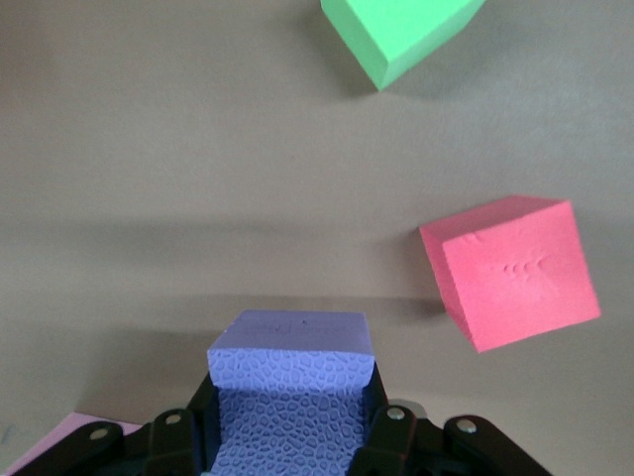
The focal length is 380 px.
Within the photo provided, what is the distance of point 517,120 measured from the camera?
228 millimetres

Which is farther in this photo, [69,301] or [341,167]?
[69,301]

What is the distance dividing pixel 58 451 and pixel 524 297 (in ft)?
0.623

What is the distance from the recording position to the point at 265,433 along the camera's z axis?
5.26 inches

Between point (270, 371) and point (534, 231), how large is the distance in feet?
0.448

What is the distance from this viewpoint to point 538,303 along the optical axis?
18.5 cm

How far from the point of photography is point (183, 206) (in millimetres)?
251

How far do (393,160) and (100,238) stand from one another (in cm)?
20.2

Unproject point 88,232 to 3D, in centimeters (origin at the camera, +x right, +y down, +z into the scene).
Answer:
(-15.7, -0.5, 25.9)

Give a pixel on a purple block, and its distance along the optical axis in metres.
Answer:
[292,381], 0.133 metres

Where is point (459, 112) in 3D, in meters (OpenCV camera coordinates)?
(0.084, -0.076, 0.229)

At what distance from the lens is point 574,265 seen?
7.11 inches

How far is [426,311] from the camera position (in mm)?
250

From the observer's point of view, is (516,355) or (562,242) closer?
(562,242)

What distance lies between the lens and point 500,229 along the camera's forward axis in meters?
0.181

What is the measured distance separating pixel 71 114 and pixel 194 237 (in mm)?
112

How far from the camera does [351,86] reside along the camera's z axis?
0.231 metres

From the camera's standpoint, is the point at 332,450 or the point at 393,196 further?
the point at 393,196
